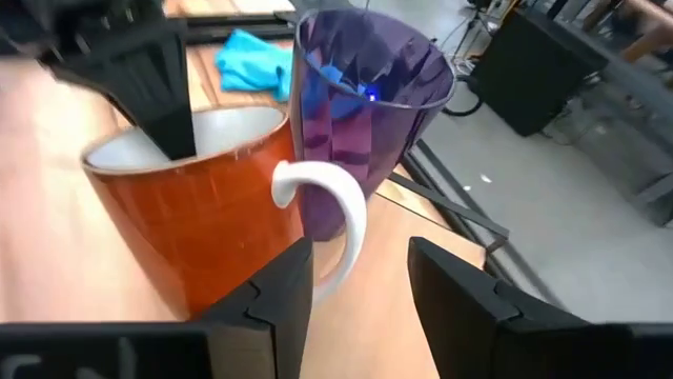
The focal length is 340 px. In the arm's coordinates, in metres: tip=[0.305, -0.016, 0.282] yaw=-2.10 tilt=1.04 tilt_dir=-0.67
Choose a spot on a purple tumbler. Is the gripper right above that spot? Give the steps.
Purple tumbler: pixel (372, 73)
Where the gripper would land: below the picture
Gap right in the picture ≈ 0.023 m
Gap up in the picture ≈ 0.149 m
Picture right, in the arm's axes = (cos(yaw), sin(yaw)) = (cos(-2.10), sin(-2.10)) = (-0.505, -0.863)
Picture up, in the arm's axes = (-sin(yaw), cos(yaw)) = (0.863, -0.505)
Move = gap right * picture right + gap up * picture up = 0.023 * (-0.505, -0.863) + 0.149 * (0.863, -0.505) = (0.117, -0.095) m
Goal = tip + move = (0.305, -0.016) + (0.117, -0.095) = (0.422, -0.111) m
Distance to move = sqrt(0.117^2 + (-0.095)^2) = 0.151 m
Lined up (within 0.02 m)? 0.151 >= 0.02, so no
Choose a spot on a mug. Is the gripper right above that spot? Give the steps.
Mug: pixel (202, 208)
Where the gripper would land: below the picture
Gap right in the picture ≈ -0.058 m
Gap up in the picture ≈ 0.028 m
Picture right, in the arm's axes = (cos(yaw), sin(yaw)) = (cos(-2.10), sin(-2.10)) = (-0.505, -0.863)
Picture up, in the arm's axes = (-sin(yaw), cos(yaw)) = (0.863, -0.505)
Move = gap right * picture right + gap up * picture up = -0.058 * (-0.505, -0.863) + 0.028 * (0.863, -0.505) = (0.053, 0.036) m
Goal = tip + move = (0.305, -0.016) + (0.053, 0.036) = (0.358, 0.020) m
Distance to move = sqrt(0.053^2 + 0.036^2) = 0.064 m
Lined up (within 0.02 m)? 0.064 >= 0.02, so no
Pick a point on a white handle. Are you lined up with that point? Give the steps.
White handle: pixel (323, 174)
Where the gripper would land: below the picture
Gap right in the picture ≈ -0.011 m
Gap up in the picture ≈ 0.045 m
Picture right, in the arm's axes = (cos(yaw), sin(yaw)) = (cos(-2.10), sin(-2.10)) = (-0.505, -0.863)
Picture up, in the arm's axes = (-sin(yaw), cos(yaw)) = (0.863, -0.505)
Move = gap right * picture right + gap up * picture up = -0.011 * (-0.505, -0.863) + 0.045 * (0.863, -0.505) = (0.044, -0.013) m
Goal = tip + move = (0.305, -0.016) + (0.044, -0.013) = (0.349, -0.029) m
Distance to move = sqrt(0.044^2 + (-0.013)^2) = 0.046 m
Lined up (within 0.02 m)? 0.046 >= 0.02, so no
